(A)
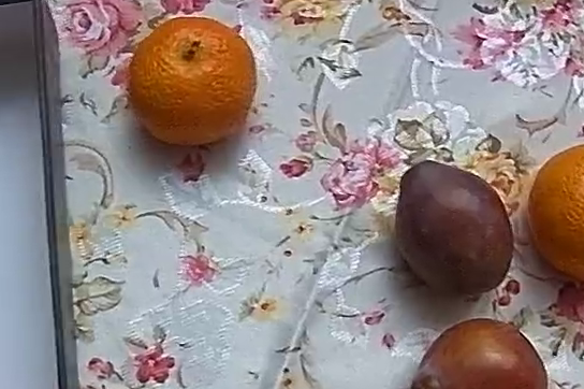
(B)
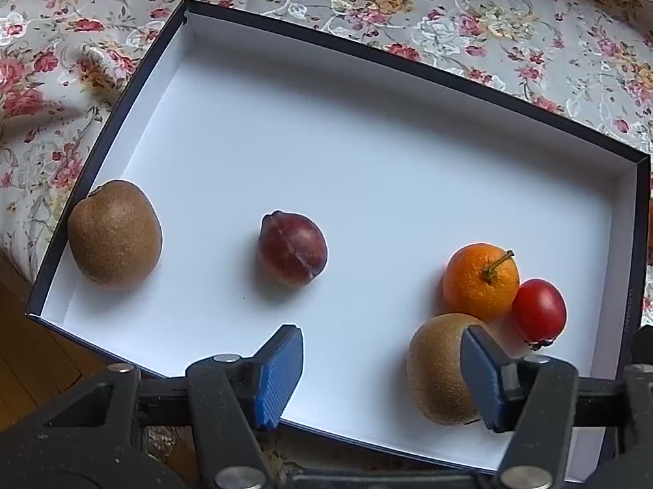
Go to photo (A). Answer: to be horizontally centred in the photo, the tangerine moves right.
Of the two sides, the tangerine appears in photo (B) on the right.
